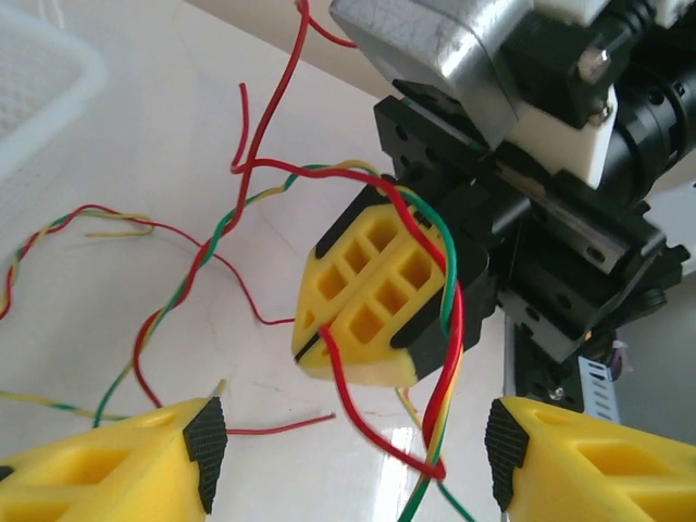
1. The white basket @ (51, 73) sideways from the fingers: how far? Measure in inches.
8.5 in to the left
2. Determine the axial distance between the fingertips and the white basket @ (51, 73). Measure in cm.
About 26.0 cm
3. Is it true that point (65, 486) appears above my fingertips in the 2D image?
No
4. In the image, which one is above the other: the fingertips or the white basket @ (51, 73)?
The white basket @ (51, 73)
